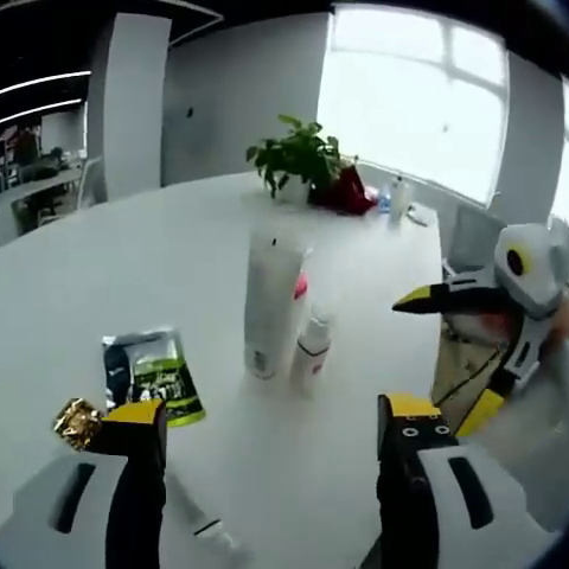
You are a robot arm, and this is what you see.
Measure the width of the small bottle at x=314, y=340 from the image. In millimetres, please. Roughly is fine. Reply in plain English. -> Around 32 millimeters across.
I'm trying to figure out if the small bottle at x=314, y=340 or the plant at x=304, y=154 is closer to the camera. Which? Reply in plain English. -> I'd say the small bottle.
